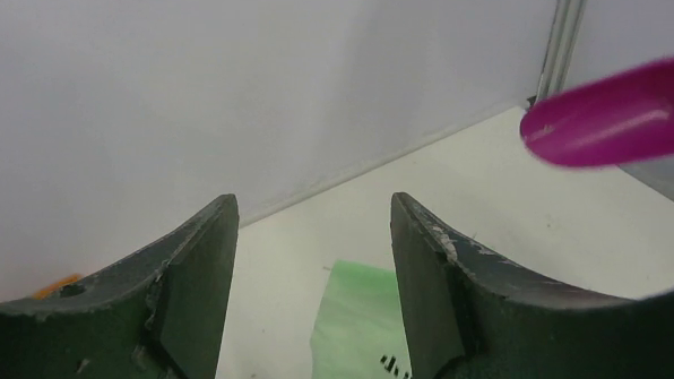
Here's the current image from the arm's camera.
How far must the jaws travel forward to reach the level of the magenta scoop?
10.2 centimetres

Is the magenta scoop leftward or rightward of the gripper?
right

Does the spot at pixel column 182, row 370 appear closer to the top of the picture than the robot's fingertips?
no

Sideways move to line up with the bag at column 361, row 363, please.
2.8 centimetres right

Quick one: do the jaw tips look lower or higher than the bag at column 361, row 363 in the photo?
higher

